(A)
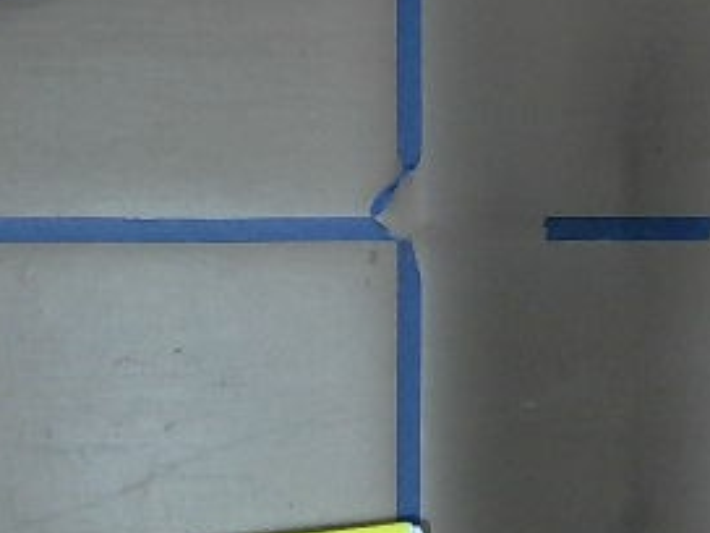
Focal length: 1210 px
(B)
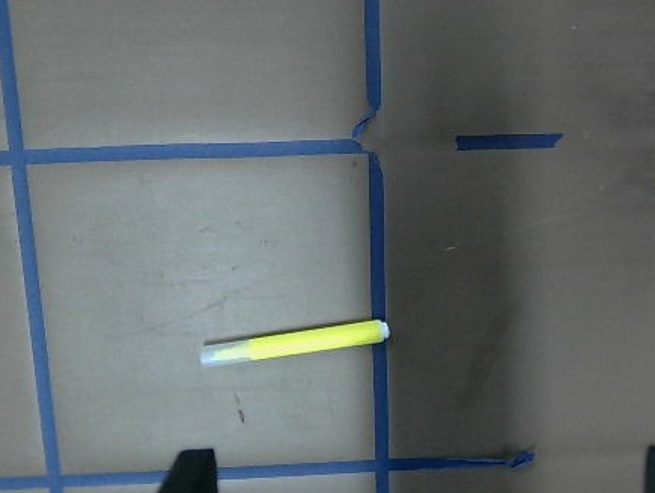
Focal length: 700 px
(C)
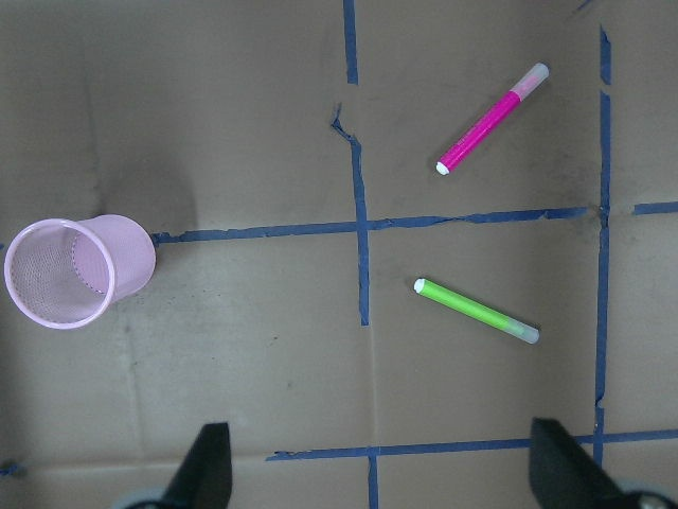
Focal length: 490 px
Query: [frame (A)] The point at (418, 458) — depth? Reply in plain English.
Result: 51.1cm, roughly.
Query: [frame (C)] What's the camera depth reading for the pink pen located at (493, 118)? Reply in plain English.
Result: It's about 45.4cm away.
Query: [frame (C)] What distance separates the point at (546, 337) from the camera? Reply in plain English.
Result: Its depth is about 49.5cm.
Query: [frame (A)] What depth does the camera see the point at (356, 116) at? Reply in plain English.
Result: The camera is 49.1cm from the point at (356, 116).
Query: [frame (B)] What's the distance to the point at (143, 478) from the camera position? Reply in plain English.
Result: The point at (143, 478) sits about 53.4cm away.
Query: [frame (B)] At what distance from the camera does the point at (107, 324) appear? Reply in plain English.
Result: Roughly 50.6cm.
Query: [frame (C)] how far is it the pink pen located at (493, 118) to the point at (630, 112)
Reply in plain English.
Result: Around 13.4cm.
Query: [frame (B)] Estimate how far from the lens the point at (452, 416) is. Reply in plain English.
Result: Roughly 51.7cm from the viewpoint.
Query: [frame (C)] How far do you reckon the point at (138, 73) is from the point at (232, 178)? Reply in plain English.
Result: Just about 12.9cm.
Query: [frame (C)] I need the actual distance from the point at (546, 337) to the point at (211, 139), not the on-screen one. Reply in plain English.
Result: Around 38.4cm.
